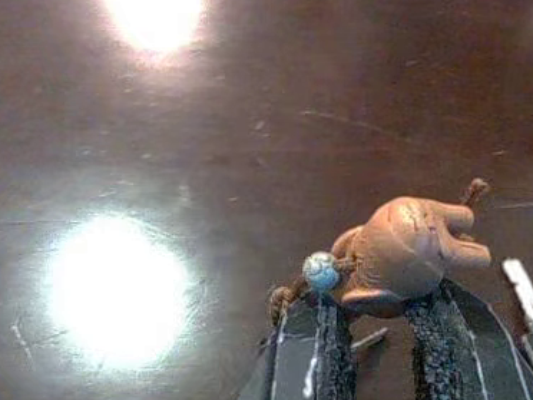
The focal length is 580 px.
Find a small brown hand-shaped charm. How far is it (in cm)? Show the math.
Pixel: (414, 241)
Edge pixels: (341, 286), (472, 214)
Size in the image = √((472 - 341)² + (286 - 214)²) = 149 px
Physical size ≈ 2.4 cm
Distance = focal length × physical size / size in the image = 580 × 2.4 / 149 = 9.3 cm
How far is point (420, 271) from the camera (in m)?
0.087
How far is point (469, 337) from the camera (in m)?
0.085
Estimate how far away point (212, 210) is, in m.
0.207
